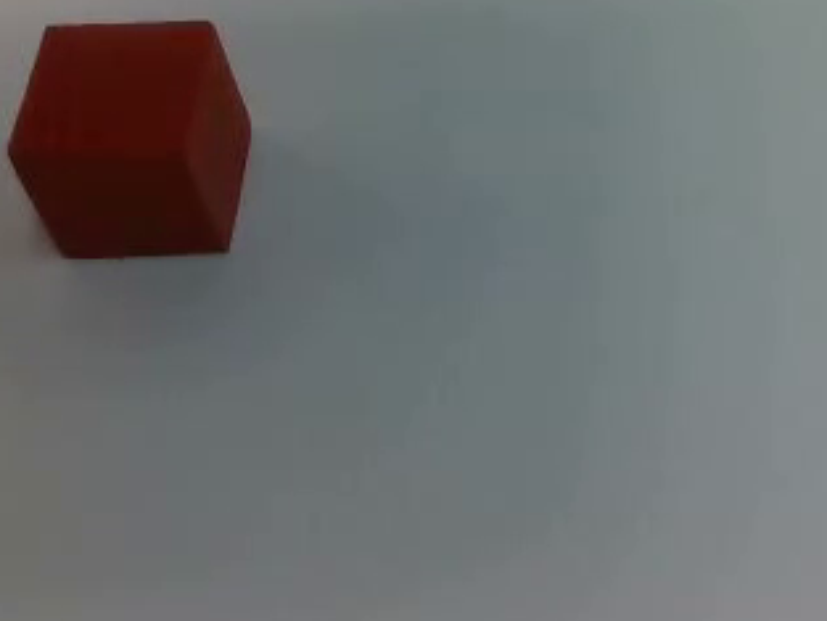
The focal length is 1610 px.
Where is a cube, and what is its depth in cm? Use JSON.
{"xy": [130, 138], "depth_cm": 44.6}
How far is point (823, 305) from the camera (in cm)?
46.2
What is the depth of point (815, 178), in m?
0.49
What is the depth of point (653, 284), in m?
0.47
